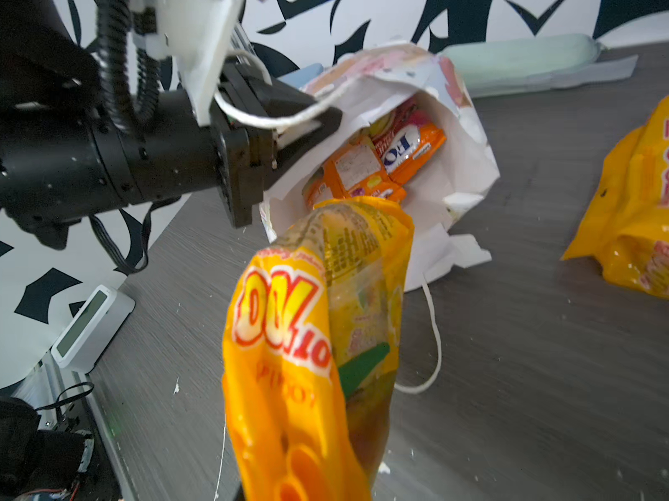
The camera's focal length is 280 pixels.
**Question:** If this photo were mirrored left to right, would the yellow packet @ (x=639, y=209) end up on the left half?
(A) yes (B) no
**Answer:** A

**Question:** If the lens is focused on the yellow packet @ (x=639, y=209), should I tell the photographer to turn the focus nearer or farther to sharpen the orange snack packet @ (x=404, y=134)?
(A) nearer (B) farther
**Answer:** B

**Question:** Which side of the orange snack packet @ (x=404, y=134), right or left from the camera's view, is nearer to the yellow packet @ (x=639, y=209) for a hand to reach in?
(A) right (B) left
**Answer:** A

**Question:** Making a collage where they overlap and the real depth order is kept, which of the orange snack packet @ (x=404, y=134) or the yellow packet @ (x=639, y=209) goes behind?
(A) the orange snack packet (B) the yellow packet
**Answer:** A

